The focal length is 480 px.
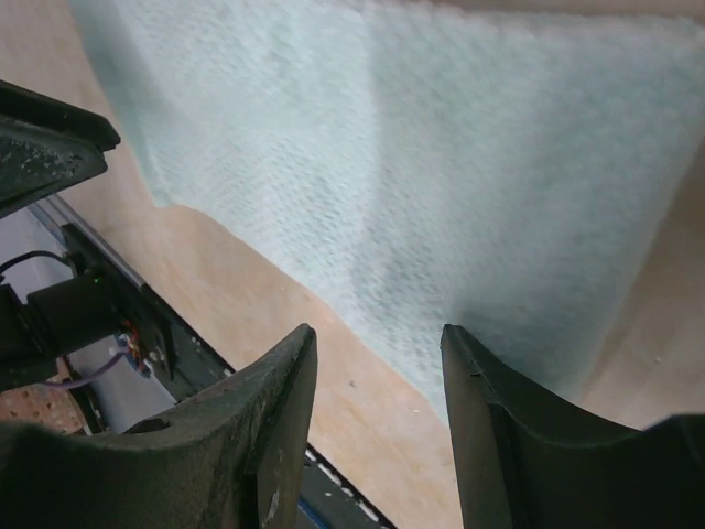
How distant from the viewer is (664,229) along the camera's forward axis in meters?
0.112

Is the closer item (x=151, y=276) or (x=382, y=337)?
(x=382, y=337)

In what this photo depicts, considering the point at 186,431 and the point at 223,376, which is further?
the point at 223,376

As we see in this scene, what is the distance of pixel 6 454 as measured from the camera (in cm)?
3.4

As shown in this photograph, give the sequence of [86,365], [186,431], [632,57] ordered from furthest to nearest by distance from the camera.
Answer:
[86,365] > [632,57] > [186,431]

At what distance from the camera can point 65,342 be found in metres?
0.428

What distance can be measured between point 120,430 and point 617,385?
83.6 cm

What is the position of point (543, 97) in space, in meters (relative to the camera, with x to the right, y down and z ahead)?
(0.043, -0.038, 0.104)

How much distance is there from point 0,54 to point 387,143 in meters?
0.481

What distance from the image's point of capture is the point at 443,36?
116mm

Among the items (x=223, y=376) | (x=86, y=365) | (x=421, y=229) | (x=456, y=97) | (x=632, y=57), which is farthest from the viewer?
(x=86, y=365)

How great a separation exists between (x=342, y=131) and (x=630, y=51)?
88 mm

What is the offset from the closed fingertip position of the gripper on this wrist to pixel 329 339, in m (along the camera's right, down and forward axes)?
(-0.020, 0.017, 0.097)

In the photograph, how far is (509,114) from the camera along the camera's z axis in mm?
111

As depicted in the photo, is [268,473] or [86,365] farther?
[86,365]

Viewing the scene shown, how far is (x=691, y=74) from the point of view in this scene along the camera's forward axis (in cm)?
9.0

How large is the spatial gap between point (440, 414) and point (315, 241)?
0.286 feet

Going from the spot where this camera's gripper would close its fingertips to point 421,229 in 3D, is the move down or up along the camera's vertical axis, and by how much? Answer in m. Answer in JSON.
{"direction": "up", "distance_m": 0.032}

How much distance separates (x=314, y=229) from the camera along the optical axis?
0.189 metres

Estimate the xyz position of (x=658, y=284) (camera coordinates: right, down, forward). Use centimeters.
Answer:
(8.1, 0.5, 11.8)

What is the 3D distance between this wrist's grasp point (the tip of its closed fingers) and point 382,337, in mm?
32

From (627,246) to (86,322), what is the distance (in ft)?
1.470

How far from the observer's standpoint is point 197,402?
8.9 centimetres

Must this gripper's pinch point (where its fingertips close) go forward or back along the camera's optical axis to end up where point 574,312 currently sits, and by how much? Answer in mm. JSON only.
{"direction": "back", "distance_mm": 24}

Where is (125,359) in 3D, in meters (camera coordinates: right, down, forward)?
(-0.259, 0.109, 0.567)

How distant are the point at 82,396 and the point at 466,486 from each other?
0.819m

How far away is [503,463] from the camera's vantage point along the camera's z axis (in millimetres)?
73
